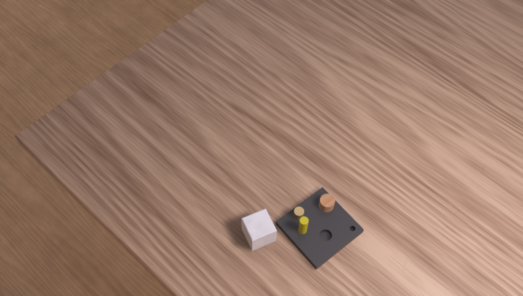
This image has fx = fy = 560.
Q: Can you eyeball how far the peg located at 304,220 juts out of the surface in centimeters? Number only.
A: 3.2
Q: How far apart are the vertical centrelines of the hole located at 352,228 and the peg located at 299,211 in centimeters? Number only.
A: 7.7
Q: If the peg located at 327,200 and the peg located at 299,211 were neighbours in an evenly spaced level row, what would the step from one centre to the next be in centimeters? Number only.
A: 4.4
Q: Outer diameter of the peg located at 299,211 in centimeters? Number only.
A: 1.4
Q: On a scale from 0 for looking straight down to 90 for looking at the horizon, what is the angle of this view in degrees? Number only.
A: 32
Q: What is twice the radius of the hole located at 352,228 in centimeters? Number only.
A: 0.8
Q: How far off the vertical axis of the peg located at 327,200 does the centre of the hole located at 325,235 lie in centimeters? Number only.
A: 4.6
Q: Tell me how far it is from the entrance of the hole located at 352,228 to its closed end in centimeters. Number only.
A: 0.8
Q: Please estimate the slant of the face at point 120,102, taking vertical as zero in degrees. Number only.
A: 90
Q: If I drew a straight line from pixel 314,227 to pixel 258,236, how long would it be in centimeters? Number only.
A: 8.6
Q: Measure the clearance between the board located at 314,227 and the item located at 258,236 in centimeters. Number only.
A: 1.0
